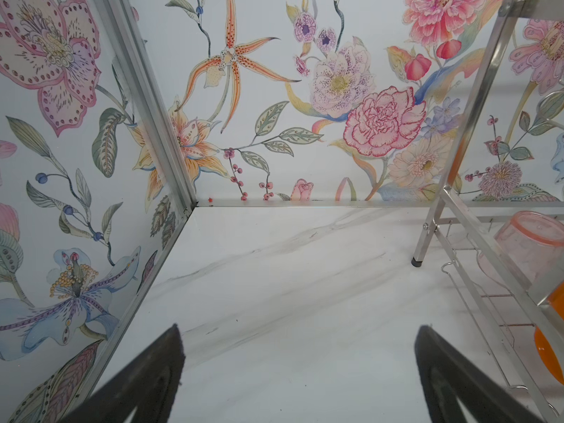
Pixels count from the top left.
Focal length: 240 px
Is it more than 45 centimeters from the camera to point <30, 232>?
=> no
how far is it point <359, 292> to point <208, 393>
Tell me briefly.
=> Best guess: 23.7 centimeters.
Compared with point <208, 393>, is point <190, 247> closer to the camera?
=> no
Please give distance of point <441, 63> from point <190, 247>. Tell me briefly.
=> Estimated: 55.4 centimeters.
